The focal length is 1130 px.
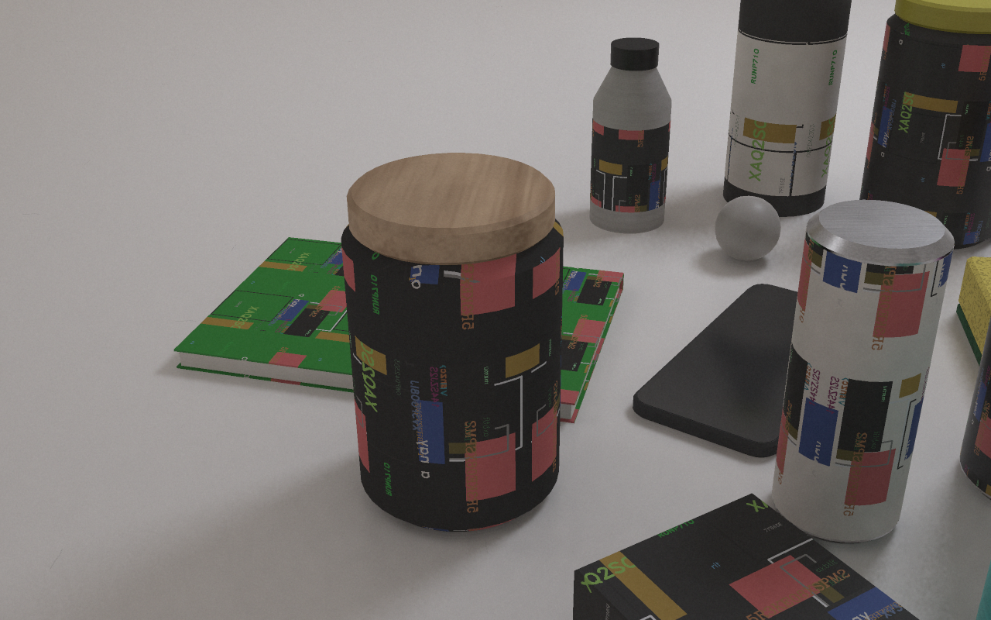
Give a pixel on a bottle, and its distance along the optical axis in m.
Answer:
(630,141), 0.708 m

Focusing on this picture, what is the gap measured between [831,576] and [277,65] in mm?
841

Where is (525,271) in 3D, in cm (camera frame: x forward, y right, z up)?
(42.1, 1.1, 1.4)

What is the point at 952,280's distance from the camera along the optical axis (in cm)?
67.4

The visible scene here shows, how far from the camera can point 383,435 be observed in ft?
1.497

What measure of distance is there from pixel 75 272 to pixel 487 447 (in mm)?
365

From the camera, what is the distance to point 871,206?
43.4cm

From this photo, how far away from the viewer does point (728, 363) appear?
1.890 ft

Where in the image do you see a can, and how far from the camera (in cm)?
(858, 366), 42.1 cm

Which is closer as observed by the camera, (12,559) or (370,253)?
(370,253)

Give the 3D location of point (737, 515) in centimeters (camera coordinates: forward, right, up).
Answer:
(42.2, 9.1, -7.7)

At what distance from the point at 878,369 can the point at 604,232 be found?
33.5 centimetres

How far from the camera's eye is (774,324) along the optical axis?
611 mm

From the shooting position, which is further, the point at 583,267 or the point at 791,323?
the point at 583,267

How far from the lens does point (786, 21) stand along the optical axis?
69.9 cm

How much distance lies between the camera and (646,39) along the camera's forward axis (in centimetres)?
71.1

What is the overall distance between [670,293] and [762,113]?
0.153 metres

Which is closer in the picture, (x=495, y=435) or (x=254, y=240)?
(x=495, y=435)

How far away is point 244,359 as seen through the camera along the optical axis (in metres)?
0.579
